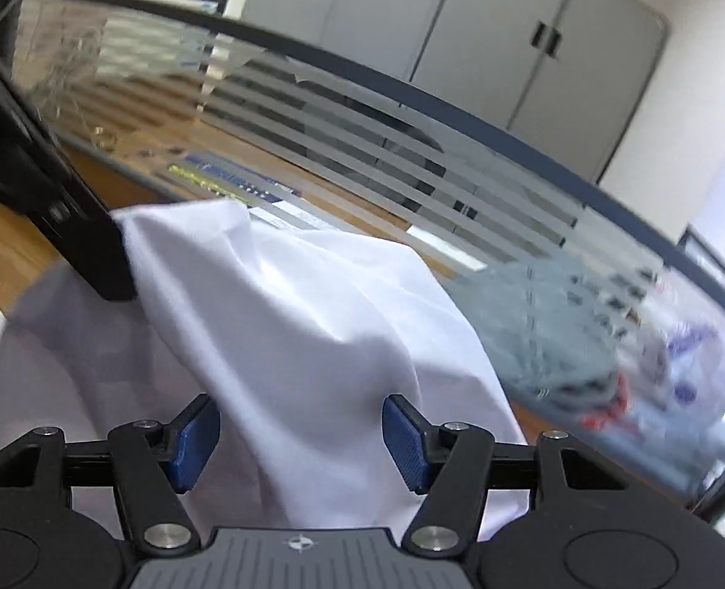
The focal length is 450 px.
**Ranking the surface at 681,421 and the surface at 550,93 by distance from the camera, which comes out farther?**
surface at 550,93

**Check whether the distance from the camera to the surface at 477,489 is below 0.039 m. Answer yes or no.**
No

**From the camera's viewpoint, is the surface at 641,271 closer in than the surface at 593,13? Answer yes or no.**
Yes

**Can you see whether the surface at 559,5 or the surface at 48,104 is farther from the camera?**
surface at 559,5

